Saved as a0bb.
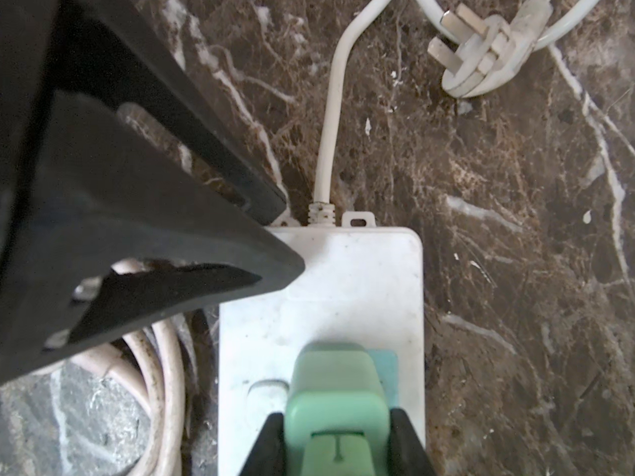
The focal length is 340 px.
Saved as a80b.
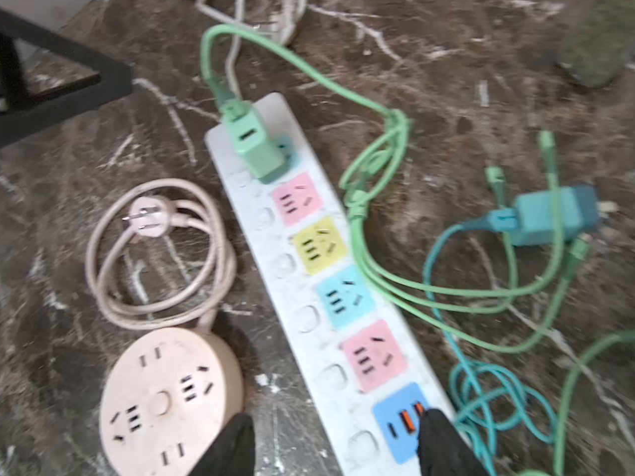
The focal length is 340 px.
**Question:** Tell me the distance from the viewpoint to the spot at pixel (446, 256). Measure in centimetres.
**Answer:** 25.8 cm

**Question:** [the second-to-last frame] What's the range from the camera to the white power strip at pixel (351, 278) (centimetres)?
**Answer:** 12.5 cm

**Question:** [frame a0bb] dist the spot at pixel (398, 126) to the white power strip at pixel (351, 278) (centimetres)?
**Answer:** 7.9 cm

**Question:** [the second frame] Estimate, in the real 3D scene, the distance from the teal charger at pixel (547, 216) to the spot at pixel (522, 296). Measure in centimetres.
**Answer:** 5.9 cm

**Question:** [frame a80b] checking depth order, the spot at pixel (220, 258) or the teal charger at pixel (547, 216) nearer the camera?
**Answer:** the teal charger at pixel (547, 216)

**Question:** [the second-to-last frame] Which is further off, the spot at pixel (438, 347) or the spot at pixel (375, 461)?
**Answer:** the spot at pixel (438, 347)

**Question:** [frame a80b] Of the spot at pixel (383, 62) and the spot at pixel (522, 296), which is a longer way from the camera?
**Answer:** the spot at pixel (383, 62)

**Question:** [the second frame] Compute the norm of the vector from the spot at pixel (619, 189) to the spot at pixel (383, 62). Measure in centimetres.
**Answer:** 22.4 cm

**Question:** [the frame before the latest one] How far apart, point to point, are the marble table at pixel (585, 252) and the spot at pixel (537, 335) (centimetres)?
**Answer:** 4.7 cm

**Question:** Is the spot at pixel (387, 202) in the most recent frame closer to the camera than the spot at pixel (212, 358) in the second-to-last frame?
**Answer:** no

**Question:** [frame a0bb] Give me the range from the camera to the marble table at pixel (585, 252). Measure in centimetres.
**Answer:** 16.3 cm

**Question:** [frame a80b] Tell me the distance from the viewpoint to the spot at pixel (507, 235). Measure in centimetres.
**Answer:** 24.5 cm

